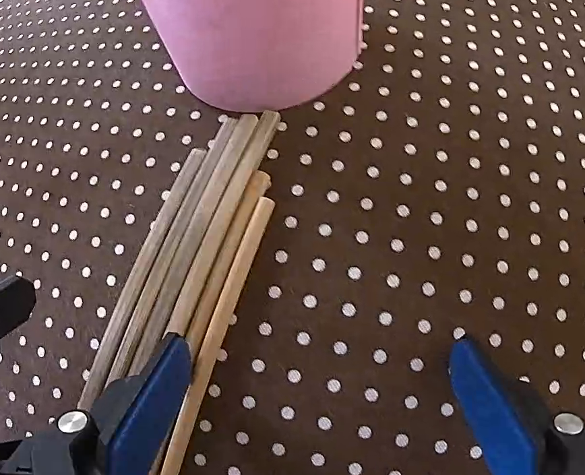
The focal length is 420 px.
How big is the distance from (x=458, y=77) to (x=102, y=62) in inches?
6.73

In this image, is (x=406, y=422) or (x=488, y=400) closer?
(x=488, y=400)

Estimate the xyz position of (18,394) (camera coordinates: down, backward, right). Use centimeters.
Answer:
(6.5, -13.8, -11.5)

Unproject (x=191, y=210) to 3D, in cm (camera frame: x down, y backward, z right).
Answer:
(-0.9, -14.2, -3.5)

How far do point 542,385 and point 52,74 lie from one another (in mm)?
267

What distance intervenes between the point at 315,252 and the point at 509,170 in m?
0.080

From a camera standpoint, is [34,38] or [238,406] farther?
[34,38]

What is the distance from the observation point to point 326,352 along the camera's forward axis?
130 millimetres

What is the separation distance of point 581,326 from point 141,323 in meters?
0.153

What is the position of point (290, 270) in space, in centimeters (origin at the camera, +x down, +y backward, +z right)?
(1.1, -13.9, -0.1)

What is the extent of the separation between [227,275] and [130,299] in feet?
0.116

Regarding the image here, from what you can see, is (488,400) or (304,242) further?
(304,242)

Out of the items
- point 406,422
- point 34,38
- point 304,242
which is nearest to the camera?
point 406,422

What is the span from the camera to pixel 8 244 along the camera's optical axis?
15.9cm

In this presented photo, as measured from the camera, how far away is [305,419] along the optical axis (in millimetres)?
124

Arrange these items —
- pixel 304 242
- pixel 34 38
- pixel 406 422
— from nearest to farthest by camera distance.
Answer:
pixel 406 422, pixel 304 242, pixel 34 38

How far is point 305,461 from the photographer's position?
12.0 cm

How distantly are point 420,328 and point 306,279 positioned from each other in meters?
0.041

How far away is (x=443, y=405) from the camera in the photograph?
0.120 metres

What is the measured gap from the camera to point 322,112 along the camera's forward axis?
15.6 cm

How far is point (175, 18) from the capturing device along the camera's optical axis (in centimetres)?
11.4

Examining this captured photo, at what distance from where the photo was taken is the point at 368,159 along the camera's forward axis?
0.487 ft

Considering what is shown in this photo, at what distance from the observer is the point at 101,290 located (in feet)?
0.478
